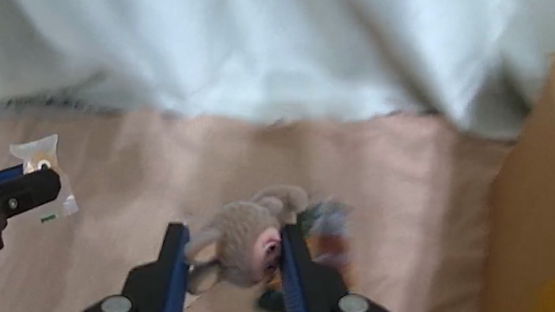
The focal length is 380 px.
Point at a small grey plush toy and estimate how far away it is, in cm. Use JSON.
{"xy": [237, 247], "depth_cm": 11.2}
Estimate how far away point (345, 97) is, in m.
0.384
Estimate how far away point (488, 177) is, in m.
0.274
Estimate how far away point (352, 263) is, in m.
0.270
